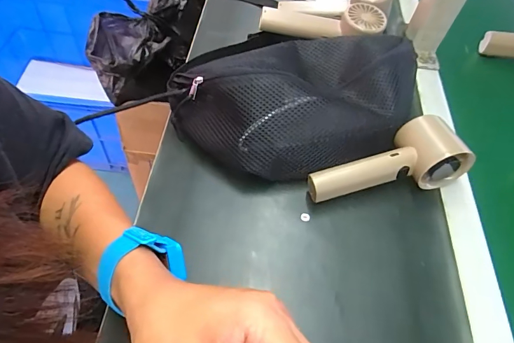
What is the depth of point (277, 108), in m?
0.368
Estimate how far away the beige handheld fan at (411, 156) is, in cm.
38.3
